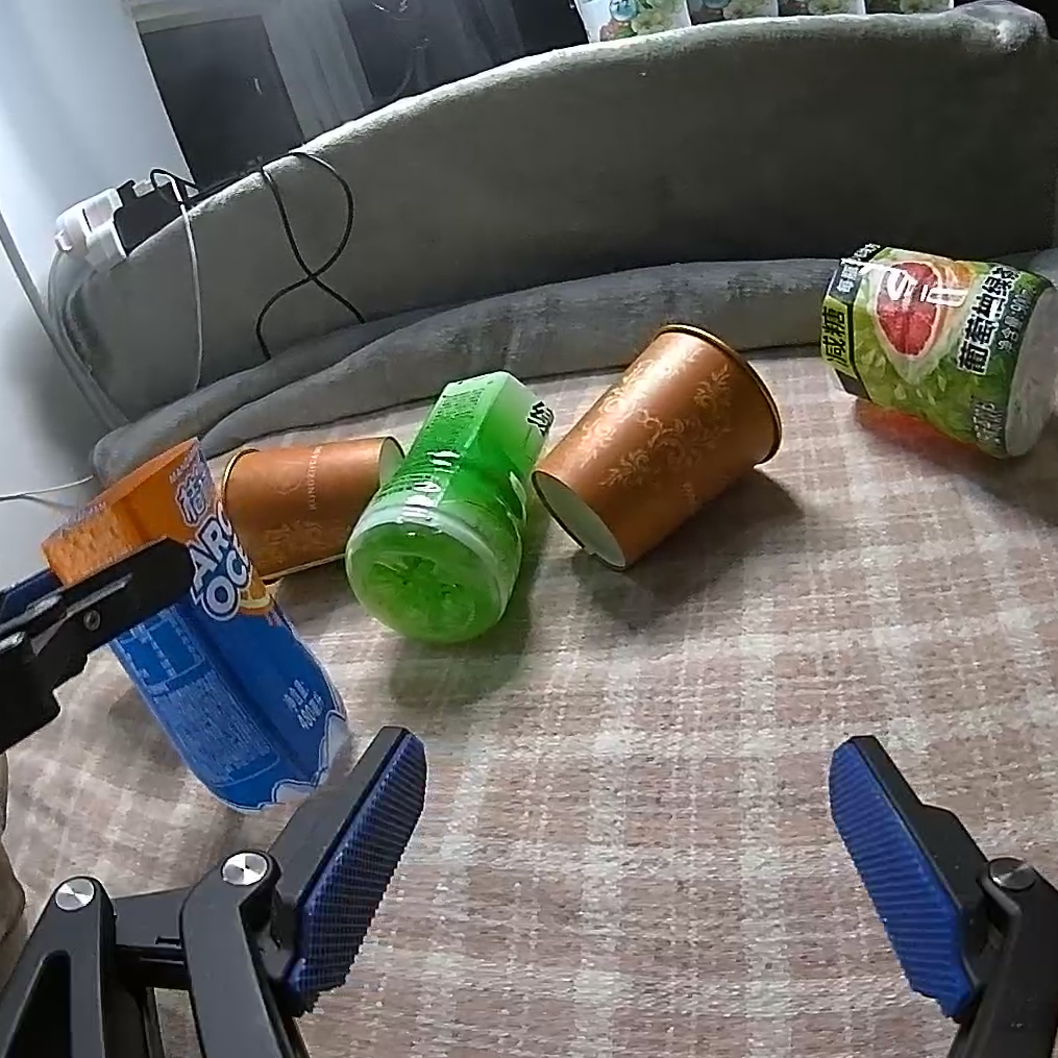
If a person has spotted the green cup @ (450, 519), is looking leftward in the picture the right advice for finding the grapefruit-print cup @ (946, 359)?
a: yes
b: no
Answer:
b
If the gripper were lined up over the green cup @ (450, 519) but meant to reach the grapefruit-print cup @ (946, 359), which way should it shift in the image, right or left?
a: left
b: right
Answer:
b
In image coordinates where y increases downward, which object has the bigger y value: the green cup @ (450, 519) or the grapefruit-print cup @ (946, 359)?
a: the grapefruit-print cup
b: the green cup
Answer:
b
